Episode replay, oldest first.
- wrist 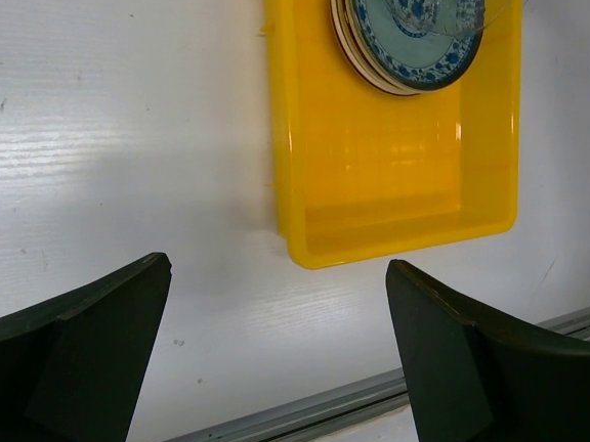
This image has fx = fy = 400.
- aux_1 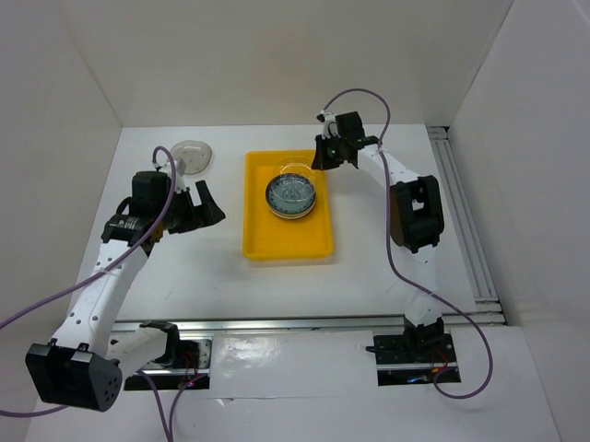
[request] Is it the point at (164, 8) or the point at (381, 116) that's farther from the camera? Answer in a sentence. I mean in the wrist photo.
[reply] The point at (381, 116) is the farther one.
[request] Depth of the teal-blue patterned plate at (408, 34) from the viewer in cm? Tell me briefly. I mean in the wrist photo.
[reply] About 34.3 centimeters.
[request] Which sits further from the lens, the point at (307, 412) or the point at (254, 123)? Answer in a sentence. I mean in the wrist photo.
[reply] The point at (307, 412), it's more distant.
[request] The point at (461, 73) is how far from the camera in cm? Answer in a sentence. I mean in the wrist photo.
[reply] It's about 36.2 centimeters away.
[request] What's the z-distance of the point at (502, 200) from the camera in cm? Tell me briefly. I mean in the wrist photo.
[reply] 39.8 centimeters or so.
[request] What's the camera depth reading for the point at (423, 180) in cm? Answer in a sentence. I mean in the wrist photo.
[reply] It's roughly 41.7 centimeters from the lens.
